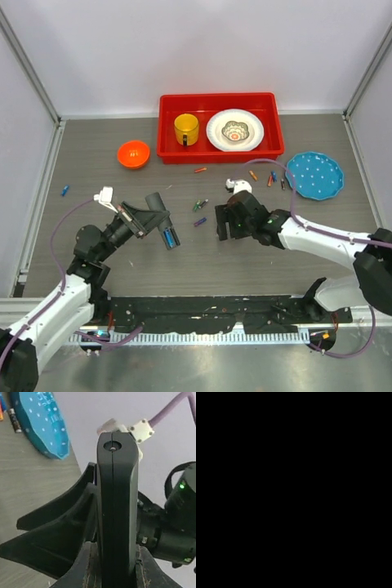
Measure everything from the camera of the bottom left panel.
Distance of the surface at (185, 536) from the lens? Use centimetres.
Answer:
Roughly 32.4 cm.
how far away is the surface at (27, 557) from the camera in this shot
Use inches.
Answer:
12.1 in.
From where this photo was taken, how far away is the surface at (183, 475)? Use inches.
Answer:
About 11.3 in from the camera.
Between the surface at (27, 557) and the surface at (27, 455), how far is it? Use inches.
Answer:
Around 11.7 in.
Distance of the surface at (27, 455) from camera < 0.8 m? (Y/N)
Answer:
Y
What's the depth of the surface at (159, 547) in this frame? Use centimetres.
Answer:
Approximately 32.4 cm.
